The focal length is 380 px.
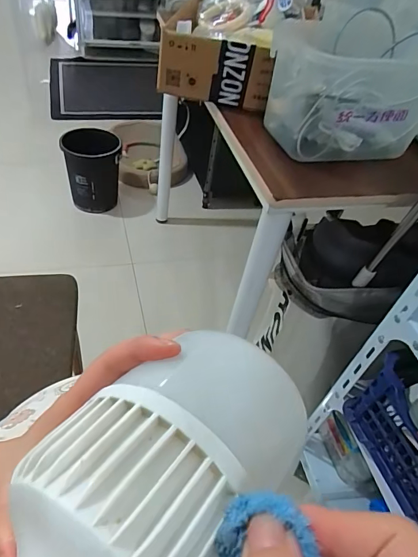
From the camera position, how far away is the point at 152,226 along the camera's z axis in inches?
63.98

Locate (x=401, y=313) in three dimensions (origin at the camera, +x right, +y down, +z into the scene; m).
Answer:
(0.270, 0.054, 0.573)

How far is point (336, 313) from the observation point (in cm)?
74.2

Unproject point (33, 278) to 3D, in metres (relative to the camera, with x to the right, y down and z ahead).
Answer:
(-0.370, 0.001, 0.774)

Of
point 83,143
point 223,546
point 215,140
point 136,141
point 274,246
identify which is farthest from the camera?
point 136,141

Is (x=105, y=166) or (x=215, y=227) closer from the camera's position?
(x=105, y=166)

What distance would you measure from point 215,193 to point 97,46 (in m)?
1.531

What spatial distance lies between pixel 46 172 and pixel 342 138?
4.691ft

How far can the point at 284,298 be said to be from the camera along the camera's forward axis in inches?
34.54

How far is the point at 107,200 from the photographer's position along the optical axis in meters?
1.535

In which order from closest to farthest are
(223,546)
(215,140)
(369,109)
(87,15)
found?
(223,546) < (369,109) < (215,140) < (87,15)

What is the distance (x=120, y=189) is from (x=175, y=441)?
167.6 cm

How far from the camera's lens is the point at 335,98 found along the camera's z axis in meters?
0.594

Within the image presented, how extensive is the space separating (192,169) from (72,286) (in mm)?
1167

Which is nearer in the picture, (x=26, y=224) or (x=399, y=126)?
(x=399, y=126)

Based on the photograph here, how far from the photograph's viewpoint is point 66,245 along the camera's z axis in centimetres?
171.7

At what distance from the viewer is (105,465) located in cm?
11.8

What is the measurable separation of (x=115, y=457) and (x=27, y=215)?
1807 millimetres

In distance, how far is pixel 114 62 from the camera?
2542 millimetres

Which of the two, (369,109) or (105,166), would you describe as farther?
(105,166)

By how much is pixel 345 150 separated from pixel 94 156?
1025mm

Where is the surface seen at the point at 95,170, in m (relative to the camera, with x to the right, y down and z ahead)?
(-0.426, -0.394, 1.436)

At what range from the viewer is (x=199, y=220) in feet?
5.396
